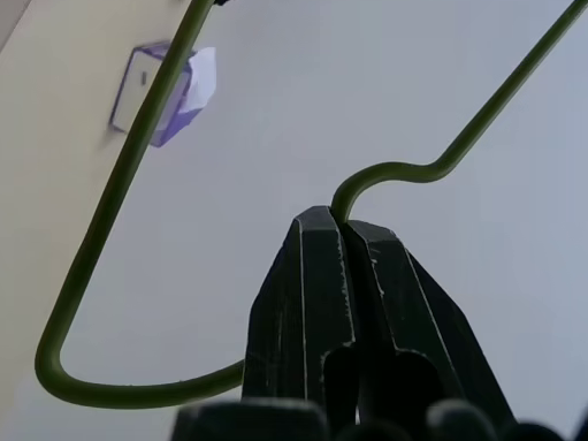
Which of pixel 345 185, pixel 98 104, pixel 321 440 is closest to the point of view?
pixel 321 440

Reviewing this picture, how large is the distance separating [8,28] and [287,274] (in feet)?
0.862

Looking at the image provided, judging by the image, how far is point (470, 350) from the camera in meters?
0.062

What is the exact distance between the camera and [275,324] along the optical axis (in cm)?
6.3

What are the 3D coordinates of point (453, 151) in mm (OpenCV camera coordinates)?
(40, -18, 114)

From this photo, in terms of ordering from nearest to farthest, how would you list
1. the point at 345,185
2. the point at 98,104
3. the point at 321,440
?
the point at 321,440 < the point at 345,185 < the point at 98,104

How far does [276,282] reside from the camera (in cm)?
7.1

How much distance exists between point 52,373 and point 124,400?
0.045ft

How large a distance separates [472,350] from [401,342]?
0.035ft

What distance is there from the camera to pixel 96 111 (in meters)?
0.409

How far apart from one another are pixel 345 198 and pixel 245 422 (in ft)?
0.202

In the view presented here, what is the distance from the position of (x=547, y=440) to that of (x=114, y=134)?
0.496m

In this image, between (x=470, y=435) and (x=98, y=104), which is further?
(x=98, y=104)

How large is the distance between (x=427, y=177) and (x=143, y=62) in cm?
36.5

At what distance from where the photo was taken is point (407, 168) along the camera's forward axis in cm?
10.9

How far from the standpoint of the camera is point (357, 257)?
77 millimetres

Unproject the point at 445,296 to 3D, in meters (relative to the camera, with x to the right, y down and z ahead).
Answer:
(0.023, 0.011, 0.069)

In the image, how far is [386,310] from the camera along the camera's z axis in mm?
65

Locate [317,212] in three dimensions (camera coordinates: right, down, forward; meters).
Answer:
(0.005, -0.002, 0.088)

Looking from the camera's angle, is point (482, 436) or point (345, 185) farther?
point (345, 185)

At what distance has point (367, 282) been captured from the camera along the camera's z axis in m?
0.071

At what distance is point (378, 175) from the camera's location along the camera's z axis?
0.342 feet
